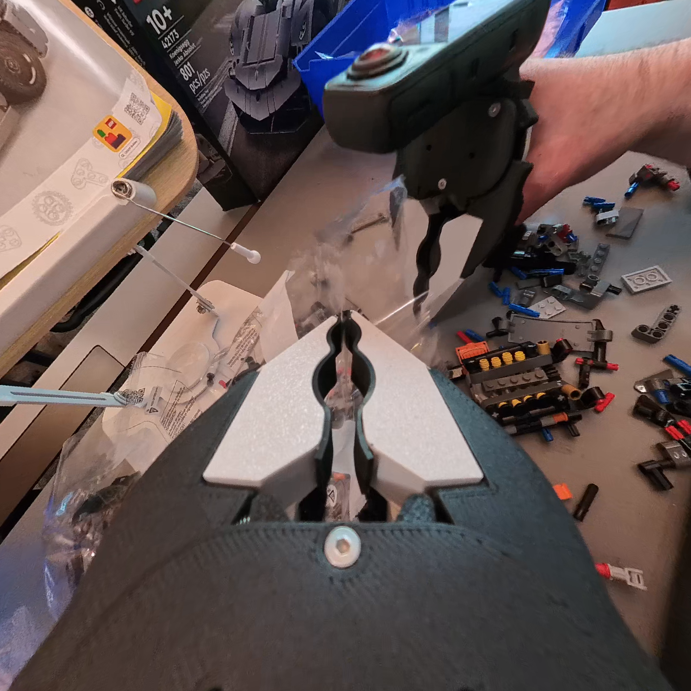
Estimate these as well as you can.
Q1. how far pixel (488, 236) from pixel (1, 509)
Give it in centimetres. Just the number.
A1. 58.9

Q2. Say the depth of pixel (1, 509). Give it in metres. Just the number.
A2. 0.347

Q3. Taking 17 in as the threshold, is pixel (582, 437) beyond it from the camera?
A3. Nope

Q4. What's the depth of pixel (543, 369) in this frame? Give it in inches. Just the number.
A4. 8.0

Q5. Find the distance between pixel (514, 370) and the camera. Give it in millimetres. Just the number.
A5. 205

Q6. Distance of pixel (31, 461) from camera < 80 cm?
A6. Yep

